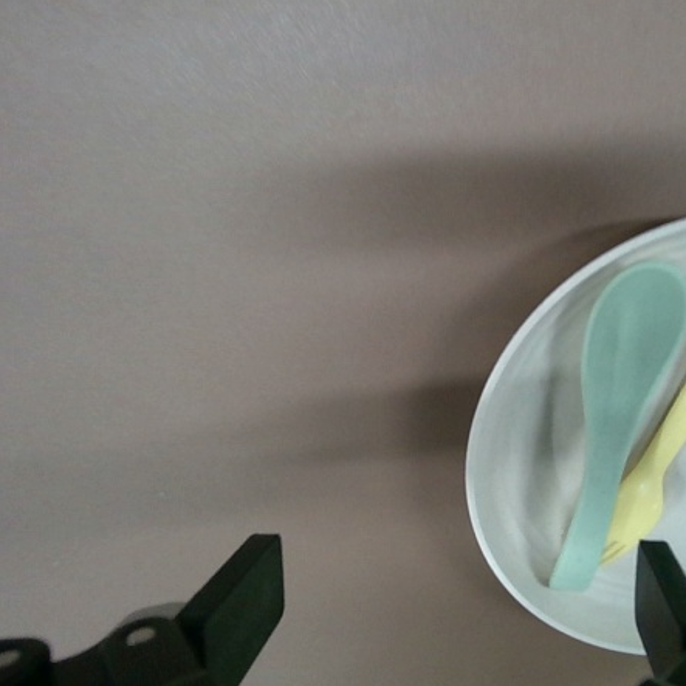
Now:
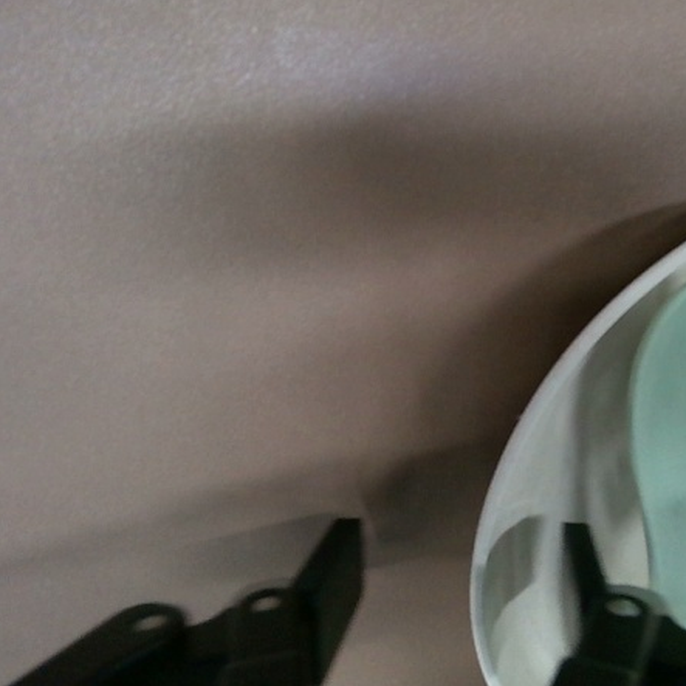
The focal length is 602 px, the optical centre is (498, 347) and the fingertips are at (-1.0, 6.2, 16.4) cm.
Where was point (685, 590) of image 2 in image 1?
[606, 479]
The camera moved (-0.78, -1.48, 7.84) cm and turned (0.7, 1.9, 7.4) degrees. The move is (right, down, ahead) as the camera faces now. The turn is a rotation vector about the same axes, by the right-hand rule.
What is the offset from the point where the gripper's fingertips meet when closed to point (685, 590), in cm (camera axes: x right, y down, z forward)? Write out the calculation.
Same point in image 1: (606, 479)
Lens distortion: small
Corrected for the turn = (606, 479) rotated by (-0.7, -1.9, -7.4) degrees = (602, 472)
Shift in y = 472 - 590 = -118 px
Pixels from centre = 472 - 347 = 125 px
Depth = (focal length × move down - pixels from centre × move ahead) / shift = (602 × (-1.48) - 125 × 7.84) / (-118) = (-890.96 - 980) / (-118) = -1870.96 / (-118) = 15.9 cm
Right of the camera = (x - centre x) × depth / focal length = (685 - 498) × 15.9 / 602 = 4.9 cm
Down from the camera = (y - centre y) × depth / focal length = (590 - 347) × 15.9 / 602 = 6.4 cm
Offset = (right, down, depth) - fingertips = (4.9, 6.4, 15.9) - (-1.0, 6.2, 16.4) = (5.9, 0.2, -0.5) cm
Between the fingers? no
